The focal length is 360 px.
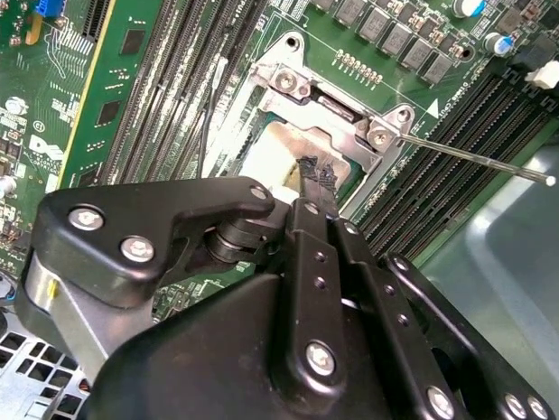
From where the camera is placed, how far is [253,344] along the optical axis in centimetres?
6.8

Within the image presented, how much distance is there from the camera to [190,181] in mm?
101

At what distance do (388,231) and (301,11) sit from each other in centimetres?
10.9

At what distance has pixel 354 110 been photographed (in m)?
0.149

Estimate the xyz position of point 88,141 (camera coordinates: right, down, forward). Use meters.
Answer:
(-0.075, -0.027, 0.140)

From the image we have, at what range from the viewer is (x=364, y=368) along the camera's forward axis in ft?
0.246

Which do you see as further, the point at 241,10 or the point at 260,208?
the point at 241,10

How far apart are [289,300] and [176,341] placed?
0.025 metres

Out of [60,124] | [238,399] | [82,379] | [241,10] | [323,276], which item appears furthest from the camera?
[82,379]

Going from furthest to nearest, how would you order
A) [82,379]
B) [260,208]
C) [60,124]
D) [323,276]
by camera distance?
[82,379], [60,124], [260,208], [323,276]

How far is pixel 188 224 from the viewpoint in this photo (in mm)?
90

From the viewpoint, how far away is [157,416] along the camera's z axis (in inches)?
1.91

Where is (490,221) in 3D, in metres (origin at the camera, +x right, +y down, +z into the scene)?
(0.102, 0.006, 0.172)

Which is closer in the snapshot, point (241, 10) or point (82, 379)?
point (241, 10)

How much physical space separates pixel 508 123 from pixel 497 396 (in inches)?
4.62

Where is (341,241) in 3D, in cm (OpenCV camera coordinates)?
(2.0, 1.0, 11.6)

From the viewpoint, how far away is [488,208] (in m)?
0.174

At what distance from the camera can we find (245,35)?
0.455 ft

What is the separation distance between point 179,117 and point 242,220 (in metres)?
0.073

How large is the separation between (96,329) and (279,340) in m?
0.033

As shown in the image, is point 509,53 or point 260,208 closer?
point 260,208

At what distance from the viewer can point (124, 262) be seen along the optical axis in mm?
66

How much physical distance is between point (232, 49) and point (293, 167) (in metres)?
0.054
